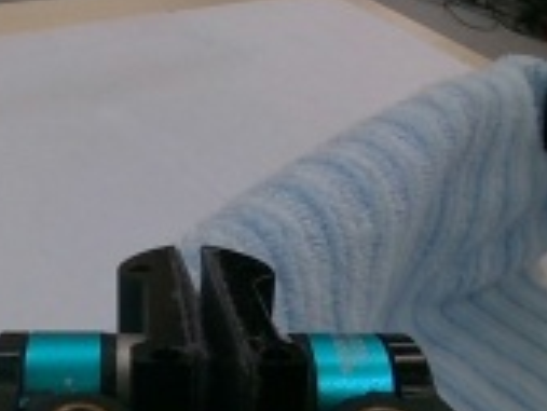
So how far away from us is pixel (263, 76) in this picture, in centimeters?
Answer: 44.0 centimeters
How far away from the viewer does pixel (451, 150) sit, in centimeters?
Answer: 24.4 centimeters
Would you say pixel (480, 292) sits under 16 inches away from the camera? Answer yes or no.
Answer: yes
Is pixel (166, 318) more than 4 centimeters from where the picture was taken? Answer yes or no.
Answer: yes
